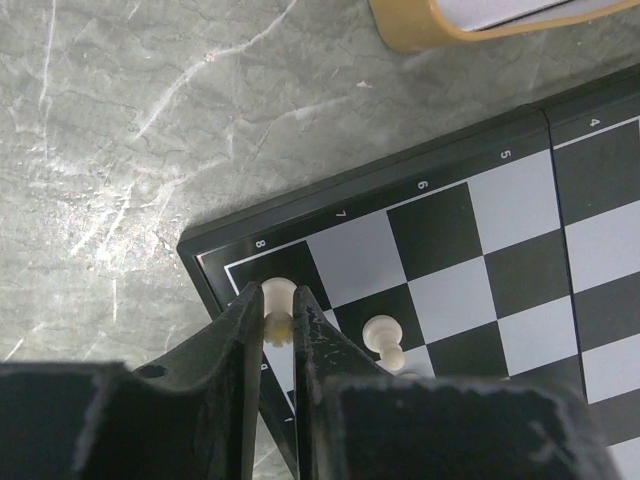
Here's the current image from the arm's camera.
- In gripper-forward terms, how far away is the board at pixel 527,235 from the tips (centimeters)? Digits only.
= 2.8
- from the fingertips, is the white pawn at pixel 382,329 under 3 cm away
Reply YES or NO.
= NO.
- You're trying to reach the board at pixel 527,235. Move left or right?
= right
